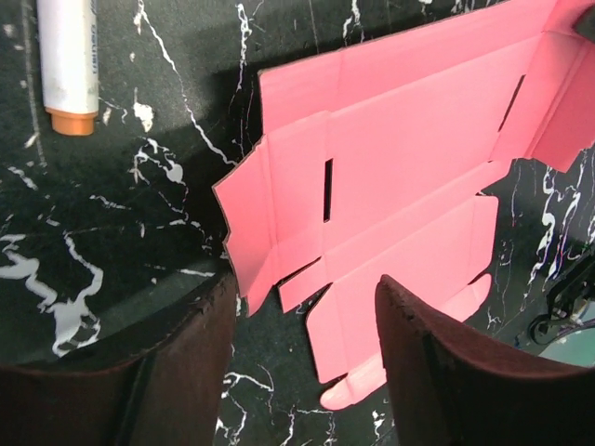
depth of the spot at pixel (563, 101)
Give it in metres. about 0.206 metres
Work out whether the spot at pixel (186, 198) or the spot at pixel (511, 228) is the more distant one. the spot at pixel (511, 228)
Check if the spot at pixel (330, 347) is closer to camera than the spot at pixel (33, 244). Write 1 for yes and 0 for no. 0
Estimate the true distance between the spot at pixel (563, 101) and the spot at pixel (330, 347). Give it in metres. about 0.185 metres
